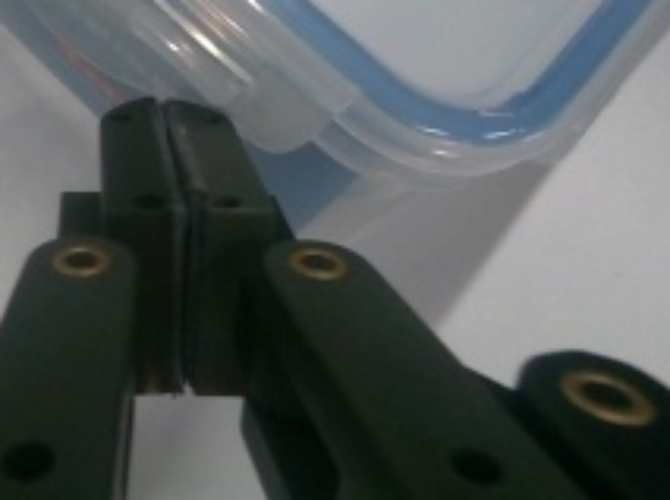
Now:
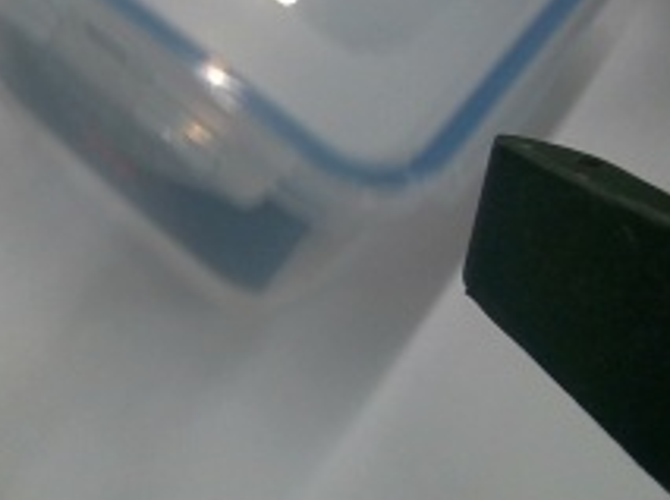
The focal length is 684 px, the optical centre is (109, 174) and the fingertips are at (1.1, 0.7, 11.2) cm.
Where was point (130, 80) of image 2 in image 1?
out of view
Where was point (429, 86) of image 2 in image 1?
[533, 4]
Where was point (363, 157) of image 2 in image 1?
[442, 96]
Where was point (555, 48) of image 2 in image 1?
out of view
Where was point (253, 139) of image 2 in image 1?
[293, 62]
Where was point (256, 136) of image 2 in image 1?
[298, 58]
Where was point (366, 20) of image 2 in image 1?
out of view
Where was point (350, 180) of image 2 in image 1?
[425, 125]
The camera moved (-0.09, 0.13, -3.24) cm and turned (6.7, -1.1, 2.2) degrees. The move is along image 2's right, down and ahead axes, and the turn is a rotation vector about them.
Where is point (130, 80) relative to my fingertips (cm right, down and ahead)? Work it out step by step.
Match in image 1: out of view, so can't triangulate
Depth: about 13.1 cm
Right of the camera = (x - centre x) * depth / focal length = (130 - 109) * 13.1 / 684 = 0.4 cm
Down from the camera = (y - centre y) * depth / focal length = (80 - 174) * 13.1 / 684 = -1.8 cm
From the fingertips = (right, down, depth) - fingertips = (0.4, -1.8, 13.1) - (1.1, 0.7, 11.2) = (-0.7, -2.5, 1.9) cm
Would the fingertips close on that exact spot? no
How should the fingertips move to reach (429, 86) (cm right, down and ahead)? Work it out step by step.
Match in image 1: (533, 4)
Lens distortion: small
With the camera's turn undone = (533, 4) rotated by (-6.7, 1.1, -2.2) degrees = (536, 69)
Disparity in x = 536 - 429 = 107 px
Pixels from centre = 536 - 109 = 427 px
Depth = (focal length * move right - pixels from centre * move ahead) / disparity = (684 * (-0.09) - 427 * (-3.24)) / 107 = (-61.56 - (-1383.48)) / 107 = 1321.92 / 107 = 12.4 cm
Right of the camera = (x - centre x) * depth / focal length = (429 - 109) * 12.4 / 684 = 5.8 cm
Down from the camera = (y - centre y) * depth / focal length = (86 - 174) * 12.4 / 684 = -1.6 cm
From the fingertips = (right, down, depth) - fingertips = (5.8, -1.6, 12.4) - (1.1, 0.7, 11.2) = (4.7, -2.3, 1.2) cm
Would the fingertips close on that exact spot? no
